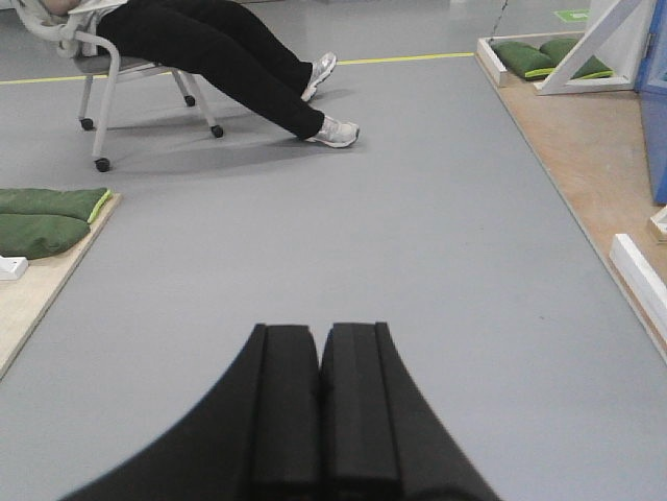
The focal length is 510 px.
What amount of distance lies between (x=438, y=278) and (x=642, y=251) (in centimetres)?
56.2

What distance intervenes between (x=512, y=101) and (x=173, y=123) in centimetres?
156.4

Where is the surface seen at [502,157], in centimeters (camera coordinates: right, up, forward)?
(68.5, 26.0, 194.7)

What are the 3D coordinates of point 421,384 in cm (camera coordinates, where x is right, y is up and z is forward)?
(22.2, -35.0, 114.0)

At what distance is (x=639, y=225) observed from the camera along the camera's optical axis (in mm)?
1521

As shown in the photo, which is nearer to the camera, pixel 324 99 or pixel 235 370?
pixel 235 370

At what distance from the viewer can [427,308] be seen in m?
1.334

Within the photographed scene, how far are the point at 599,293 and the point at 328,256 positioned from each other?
72.9 cm

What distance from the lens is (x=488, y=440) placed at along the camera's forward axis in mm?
1026

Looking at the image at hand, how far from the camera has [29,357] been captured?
1311mm

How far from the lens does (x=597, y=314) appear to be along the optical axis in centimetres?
127.2

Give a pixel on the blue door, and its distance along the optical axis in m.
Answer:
(658, 125), 1.801 m

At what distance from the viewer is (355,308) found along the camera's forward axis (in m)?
1.355

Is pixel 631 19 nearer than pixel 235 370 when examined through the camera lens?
No

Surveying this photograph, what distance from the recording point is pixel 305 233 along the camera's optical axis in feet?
5.414

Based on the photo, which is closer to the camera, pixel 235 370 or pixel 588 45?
pixel 235 370

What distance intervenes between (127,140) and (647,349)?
2.100 m

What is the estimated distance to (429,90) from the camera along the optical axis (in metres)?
2.534
